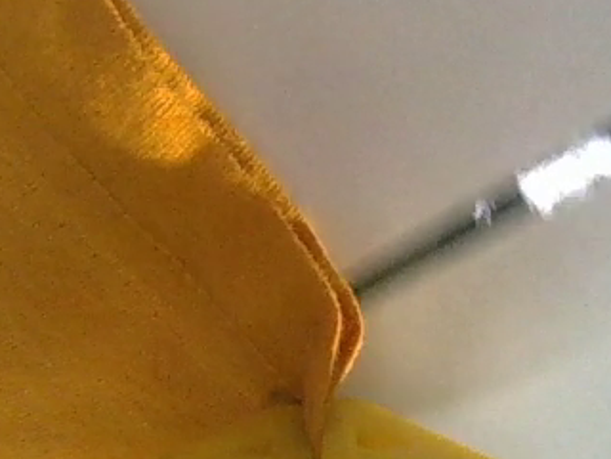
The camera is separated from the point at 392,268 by 9.2 cm.
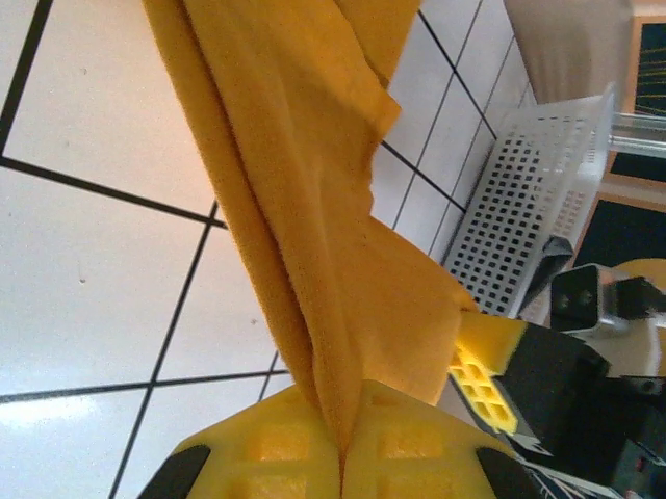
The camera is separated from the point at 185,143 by 20.4 cm.
